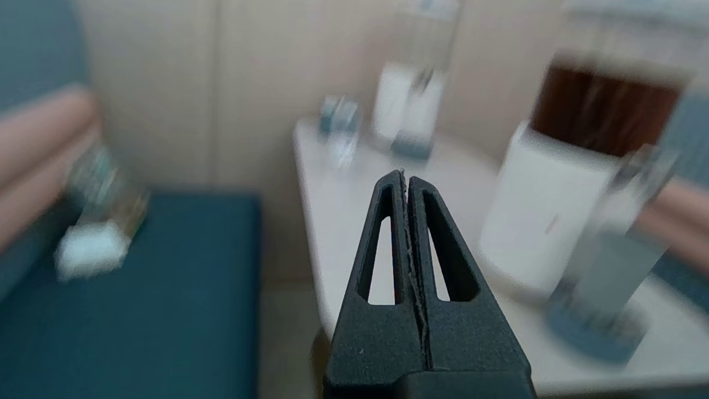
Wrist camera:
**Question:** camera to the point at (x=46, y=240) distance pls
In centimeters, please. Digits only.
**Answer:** 98.2

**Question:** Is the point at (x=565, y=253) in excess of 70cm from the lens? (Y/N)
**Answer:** N

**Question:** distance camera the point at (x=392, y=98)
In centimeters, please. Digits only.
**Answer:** 125.2

